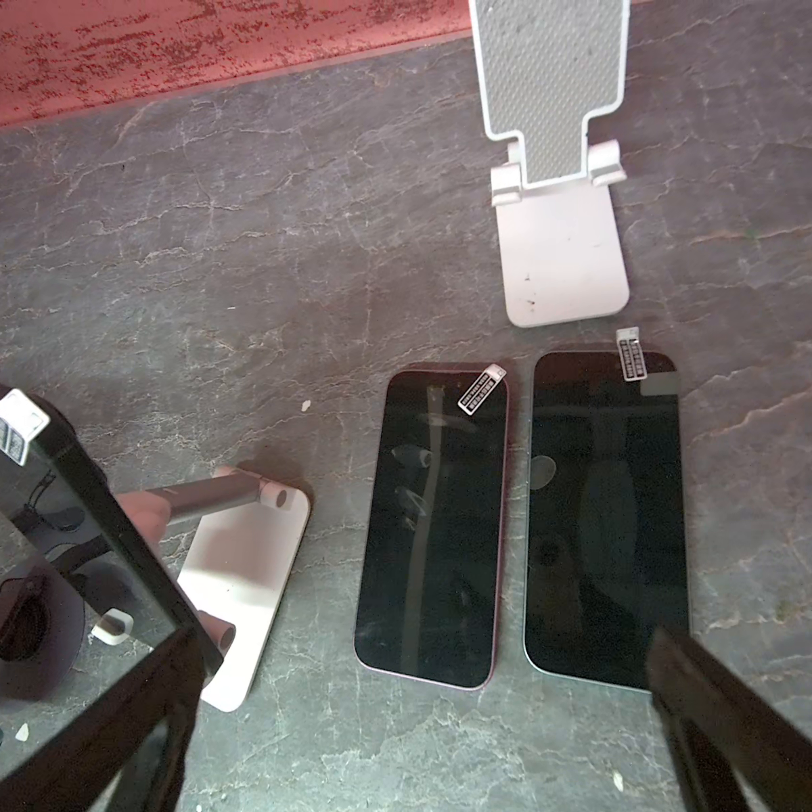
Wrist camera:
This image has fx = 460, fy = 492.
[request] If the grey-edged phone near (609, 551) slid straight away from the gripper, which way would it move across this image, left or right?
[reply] right
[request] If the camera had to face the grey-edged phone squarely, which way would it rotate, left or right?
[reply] right
